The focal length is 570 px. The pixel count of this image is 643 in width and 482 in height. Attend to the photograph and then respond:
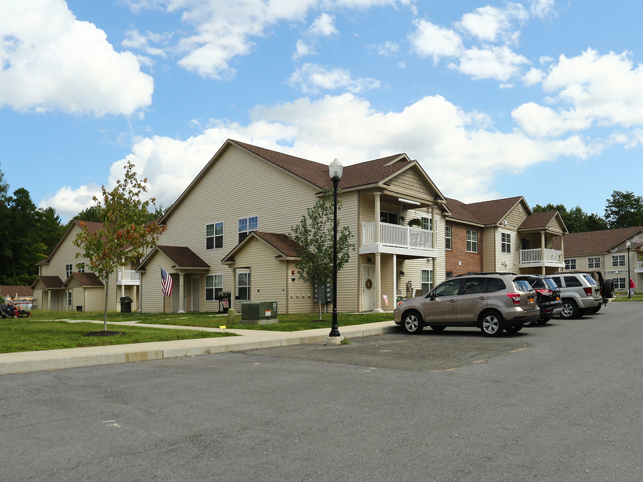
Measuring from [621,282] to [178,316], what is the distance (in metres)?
57.8

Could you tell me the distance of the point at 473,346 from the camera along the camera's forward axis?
43.7 ft

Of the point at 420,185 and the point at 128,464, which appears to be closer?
the point at 128,464

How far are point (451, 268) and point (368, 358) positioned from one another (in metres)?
25.0

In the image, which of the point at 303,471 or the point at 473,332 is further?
the point at 473,332

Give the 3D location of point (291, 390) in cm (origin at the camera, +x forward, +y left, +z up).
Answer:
(790, 41, -209)

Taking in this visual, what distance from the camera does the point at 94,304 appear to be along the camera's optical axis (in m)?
48.0

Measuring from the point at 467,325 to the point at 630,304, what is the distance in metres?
22.3

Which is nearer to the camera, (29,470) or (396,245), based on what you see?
(29,470)

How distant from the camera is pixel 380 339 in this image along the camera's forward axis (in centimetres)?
1597

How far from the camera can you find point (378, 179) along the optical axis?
2614 cm

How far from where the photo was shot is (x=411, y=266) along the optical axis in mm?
30872

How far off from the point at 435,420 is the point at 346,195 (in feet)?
71.1

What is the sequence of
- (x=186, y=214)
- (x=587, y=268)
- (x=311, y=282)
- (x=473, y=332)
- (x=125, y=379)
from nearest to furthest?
(x=125, y=379) < (x=473, y=332) < (x=311, y=282) < (x=186, y=214) < (x=587, y=268)

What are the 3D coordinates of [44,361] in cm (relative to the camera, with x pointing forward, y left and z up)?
(1036, 494, -216)

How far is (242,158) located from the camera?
32.1m

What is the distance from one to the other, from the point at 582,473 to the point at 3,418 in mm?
5970

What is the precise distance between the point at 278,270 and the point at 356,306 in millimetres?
4135

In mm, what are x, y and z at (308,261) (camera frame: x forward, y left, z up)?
(21190, 476, -764)

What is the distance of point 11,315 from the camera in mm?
29349

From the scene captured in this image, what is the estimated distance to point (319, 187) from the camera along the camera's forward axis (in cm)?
2784

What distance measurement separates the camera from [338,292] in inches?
1081

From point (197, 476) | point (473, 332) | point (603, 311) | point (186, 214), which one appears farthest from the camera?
point (186, 214)
